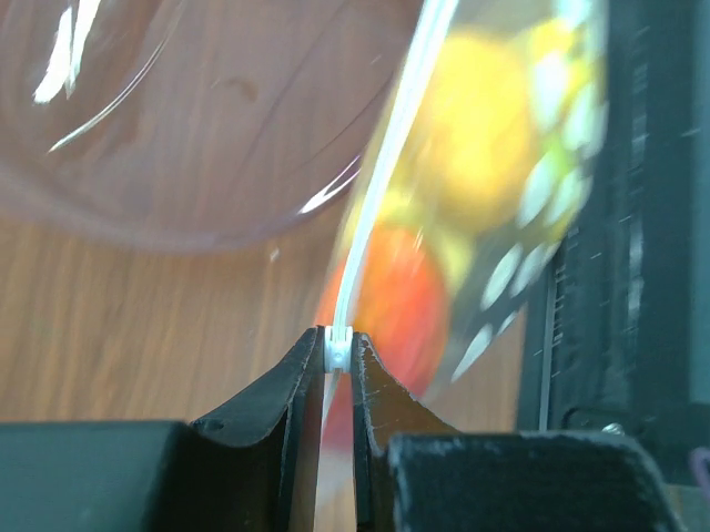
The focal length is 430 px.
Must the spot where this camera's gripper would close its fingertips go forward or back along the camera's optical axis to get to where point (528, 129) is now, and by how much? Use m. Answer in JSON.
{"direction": "forward", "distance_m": 0.024}

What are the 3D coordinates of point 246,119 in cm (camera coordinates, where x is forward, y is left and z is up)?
(41.7, 11.2, 14.6)

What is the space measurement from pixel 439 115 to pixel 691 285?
337 millimetres

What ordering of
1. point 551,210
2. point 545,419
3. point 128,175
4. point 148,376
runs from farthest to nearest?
point 128,175
point 148,376
point 545,419
point 551,210

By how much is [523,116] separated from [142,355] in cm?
37.0

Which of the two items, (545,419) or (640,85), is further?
(640,85)

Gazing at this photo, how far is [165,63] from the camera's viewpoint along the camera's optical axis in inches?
16.96

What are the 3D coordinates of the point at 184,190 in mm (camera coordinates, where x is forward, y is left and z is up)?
(410, 169, 76)

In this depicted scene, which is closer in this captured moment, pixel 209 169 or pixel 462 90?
pixel 462 90

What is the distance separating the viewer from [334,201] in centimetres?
40.0

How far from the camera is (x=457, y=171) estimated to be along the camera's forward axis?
0.523 feet

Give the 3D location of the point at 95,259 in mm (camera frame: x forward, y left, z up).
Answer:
(406, 252, 9)

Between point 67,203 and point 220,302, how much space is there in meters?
0.185

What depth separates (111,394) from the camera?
387 mm

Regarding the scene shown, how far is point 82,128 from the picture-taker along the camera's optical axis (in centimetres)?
42.6

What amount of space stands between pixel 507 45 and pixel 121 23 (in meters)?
0.446

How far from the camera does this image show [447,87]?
0.152 meters

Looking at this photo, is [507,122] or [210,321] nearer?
[507,122]

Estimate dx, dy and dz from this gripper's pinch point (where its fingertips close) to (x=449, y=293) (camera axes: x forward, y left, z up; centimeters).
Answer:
(2.0, -4.2, 1.5)

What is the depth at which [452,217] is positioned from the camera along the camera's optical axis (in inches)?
6.37

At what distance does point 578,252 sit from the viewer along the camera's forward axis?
0.379m

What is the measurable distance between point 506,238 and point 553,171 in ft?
0.124

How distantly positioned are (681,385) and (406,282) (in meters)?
0.331

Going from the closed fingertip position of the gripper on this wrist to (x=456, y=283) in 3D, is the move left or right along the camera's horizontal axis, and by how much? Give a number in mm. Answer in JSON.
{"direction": "right", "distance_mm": 45}

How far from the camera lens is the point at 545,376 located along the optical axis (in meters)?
0.367

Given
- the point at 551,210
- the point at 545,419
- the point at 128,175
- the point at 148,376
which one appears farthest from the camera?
the point at 128,175

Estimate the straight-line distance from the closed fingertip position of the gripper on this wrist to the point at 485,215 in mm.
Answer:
77
